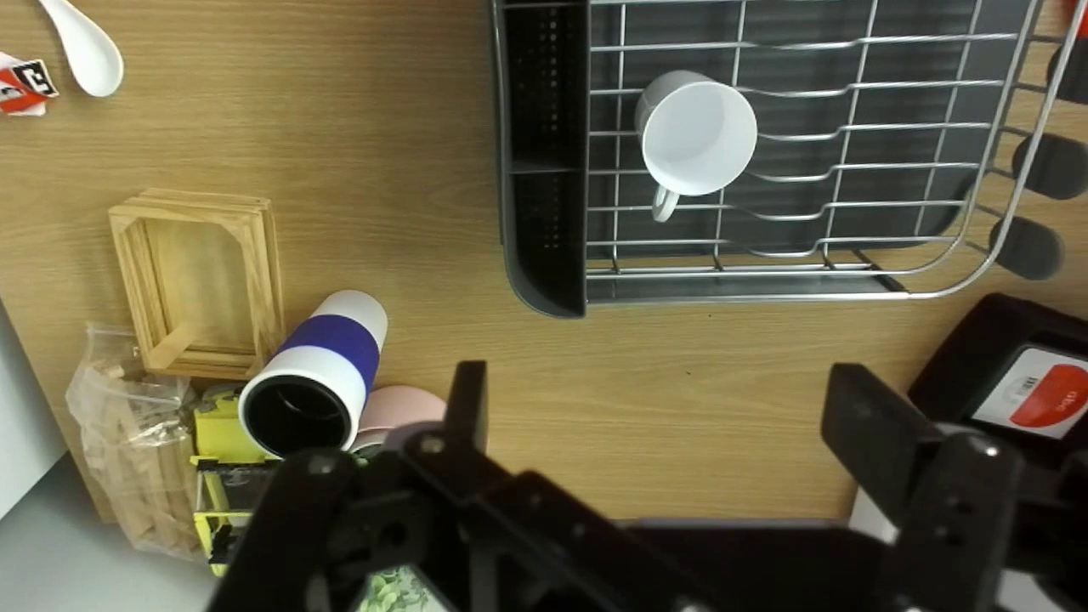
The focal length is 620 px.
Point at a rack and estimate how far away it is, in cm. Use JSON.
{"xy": [790, 154], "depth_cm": 50.7}
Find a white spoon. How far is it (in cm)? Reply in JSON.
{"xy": [89, 55], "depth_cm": 48.8}
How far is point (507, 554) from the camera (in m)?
0.091
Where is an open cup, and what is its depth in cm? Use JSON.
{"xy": [701, 141], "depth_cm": 40.7}
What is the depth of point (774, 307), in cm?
61.8
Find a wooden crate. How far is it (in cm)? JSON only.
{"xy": [200, 289], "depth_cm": 60.7}
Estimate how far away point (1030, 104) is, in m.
0.490
